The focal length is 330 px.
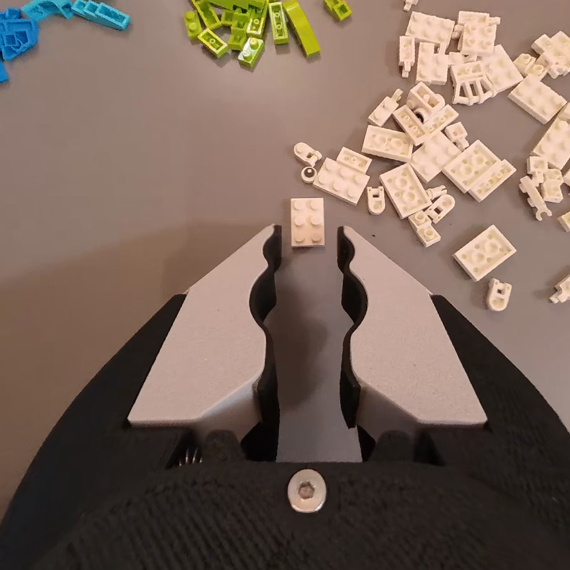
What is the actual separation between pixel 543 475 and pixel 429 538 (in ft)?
0.081

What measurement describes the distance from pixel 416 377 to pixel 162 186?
0.504ft

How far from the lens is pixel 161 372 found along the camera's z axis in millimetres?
77

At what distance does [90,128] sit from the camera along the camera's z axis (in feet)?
0.593

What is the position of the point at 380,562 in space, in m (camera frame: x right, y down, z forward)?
(0.013, 0.035, 0.046)

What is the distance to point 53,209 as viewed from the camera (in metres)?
0.177

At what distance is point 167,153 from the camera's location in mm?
175

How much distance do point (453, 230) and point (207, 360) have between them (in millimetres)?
132

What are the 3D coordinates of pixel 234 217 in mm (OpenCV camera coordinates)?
(-25, -35, 167)

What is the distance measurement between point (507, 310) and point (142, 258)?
0.575ft

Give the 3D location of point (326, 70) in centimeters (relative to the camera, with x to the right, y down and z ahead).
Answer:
(2.3, -11.9, 17.2)

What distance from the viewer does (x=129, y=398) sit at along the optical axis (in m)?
0.073

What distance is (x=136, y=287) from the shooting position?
0.168m

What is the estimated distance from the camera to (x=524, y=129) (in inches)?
6.16

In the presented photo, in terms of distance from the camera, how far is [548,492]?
53mm

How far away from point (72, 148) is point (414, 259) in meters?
0.186

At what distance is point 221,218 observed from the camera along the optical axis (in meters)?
0.168

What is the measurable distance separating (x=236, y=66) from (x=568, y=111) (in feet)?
0.567
